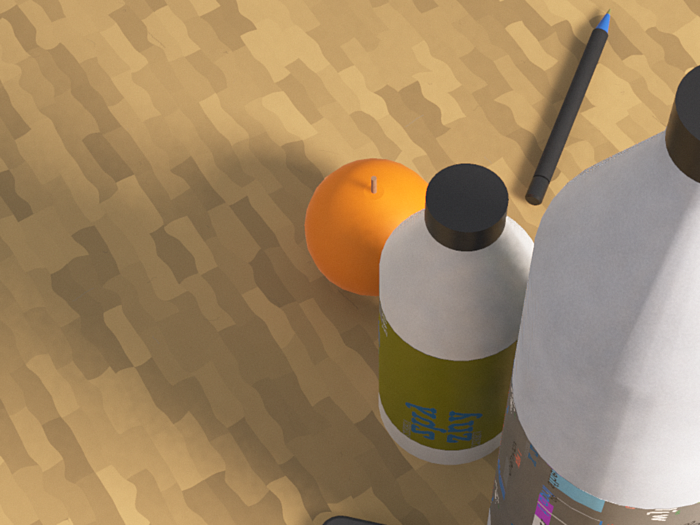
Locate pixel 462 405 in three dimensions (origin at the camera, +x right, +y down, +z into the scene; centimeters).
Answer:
(4.6, 5.8, 62.1)

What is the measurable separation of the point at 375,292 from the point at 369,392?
0.045m

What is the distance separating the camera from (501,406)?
0.637 m

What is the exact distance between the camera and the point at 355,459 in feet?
2.208

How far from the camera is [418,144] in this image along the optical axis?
2.501 feet

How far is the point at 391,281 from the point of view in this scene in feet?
1.908

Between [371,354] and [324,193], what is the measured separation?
0.078 m

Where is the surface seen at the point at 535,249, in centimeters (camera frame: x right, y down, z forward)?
(5.5, -0.4, 45.3)

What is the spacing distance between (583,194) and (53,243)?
1.188 ft

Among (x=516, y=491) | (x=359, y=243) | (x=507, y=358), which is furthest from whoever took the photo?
(x=359, y=243)

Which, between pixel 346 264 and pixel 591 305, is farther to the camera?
pixel 346 264

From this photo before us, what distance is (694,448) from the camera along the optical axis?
17.90 inches

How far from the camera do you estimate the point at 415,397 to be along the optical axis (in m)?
0.625

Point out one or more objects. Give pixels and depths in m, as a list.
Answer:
- pen (568, 113): 0.760 m

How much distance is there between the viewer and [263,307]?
0.714 meters

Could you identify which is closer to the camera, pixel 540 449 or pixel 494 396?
pixel 540 449

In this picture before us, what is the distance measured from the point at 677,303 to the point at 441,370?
193mm

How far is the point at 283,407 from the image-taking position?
0.687 metres
